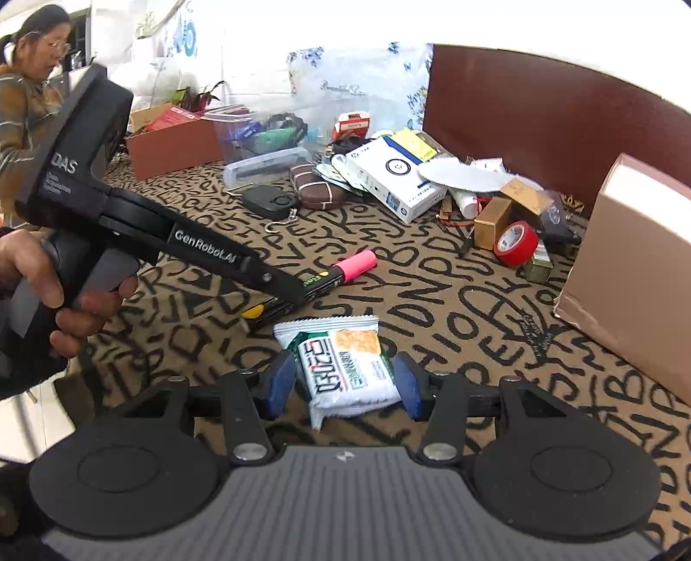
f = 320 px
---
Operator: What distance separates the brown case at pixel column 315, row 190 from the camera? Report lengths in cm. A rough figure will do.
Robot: about 40 centimetres
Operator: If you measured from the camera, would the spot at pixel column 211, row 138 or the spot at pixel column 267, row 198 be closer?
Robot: the spot at pixel column 267, row 198
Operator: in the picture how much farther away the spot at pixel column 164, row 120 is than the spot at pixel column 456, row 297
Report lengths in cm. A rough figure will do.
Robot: about 32 centimetres
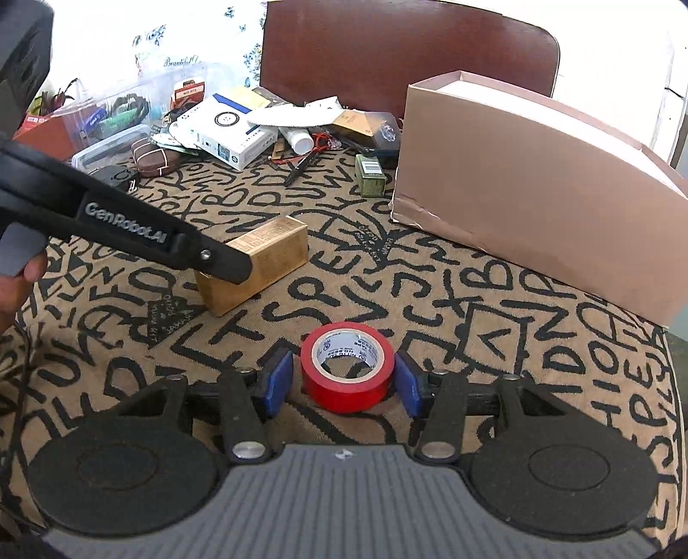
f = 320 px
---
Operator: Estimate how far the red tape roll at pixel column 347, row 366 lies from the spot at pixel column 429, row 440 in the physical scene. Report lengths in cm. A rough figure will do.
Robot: about 9 centimetres
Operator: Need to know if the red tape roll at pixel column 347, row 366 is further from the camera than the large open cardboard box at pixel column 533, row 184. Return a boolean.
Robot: false
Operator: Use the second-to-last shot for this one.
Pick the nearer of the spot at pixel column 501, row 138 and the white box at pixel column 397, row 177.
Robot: the white box at pixel column 397, row 177
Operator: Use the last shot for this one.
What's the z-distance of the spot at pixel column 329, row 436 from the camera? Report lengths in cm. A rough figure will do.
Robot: about 13 centimetres
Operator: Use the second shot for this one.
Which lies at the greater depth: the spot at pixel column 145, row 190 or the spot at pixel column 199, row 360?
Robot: the spot at pixel column 145, row 190
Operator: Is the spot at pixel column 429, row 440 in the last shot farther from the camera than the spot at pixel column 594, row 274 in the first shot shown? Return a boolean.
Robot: false
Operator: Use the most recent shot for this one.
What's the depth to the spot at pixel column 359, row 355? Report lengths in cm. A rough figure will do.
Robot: about 15 centimetres
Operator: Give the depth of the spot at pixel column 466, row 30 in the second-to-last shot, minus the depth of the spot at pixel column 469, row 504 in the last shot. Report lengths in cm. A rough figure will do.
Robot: 37 centimetres
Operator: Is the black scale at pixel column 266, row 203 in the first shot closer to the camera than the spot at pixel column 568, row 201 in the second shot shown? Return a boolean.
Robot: false
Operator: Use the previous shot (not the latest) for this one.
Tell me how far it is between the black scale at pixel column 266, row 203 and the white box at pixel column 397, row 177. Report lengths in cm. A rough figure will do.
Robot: about 17 centimetres
